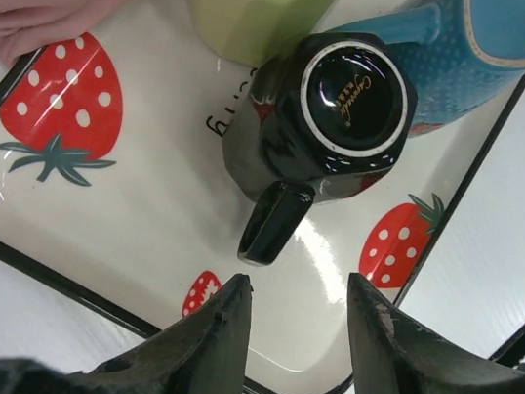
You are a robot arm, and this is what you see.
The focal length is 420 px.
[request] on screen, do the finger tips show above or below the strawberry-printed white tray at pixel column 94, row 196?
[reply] The finger tips appear below the strawberry-printed white tray at pixel column 94, row 196 in the image.
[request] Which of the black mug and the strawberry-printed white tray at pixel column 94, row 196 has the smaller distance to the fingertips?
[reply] The nearer one: the black mug.
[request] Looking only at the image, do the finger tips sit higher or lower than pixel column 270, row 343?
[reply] The finger tips are higher in the image.
